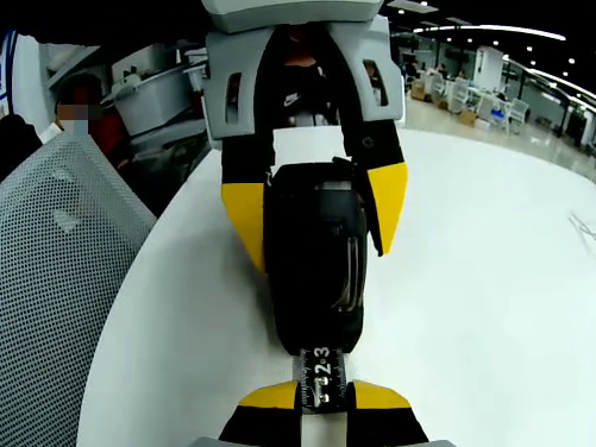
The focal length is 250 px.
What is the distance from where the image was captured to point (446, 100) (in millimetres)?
3334

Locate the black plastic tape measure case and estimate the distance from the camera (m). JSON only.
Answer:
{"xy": [317, 263], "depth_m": 0.102}

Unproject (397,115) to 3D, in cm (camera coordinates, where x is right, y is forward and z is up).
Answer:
(4.5, 10.6, 5.3)

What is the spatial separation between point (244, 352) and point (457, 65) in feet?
18.142

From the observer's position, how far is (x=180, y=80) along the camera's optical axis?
100.9cm

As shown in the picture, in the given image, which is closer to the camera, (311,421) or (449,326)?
(311,421)

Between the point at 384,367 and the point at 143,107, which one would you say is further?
the point at 143,107

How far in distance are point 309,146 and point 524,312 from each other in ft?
1.222

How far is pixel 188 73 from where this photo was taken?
968 millimetres

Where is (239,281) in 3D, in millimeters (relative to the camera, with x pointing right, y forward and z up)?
(-43, 179, -41)

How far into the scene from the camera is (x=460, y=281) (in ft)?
0.503

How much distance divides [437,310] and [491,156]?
1.237 feet

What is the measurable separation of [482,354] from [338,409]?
97 millimetres

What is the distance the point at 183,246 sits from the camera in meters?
0.215

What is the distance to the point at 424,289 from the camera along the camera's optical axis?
6.04 inches

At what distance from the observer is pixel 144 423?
0.309 feet

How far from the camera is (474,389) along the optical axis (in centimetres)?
9.3

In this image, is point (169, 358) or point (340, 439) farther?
point (169, 358)
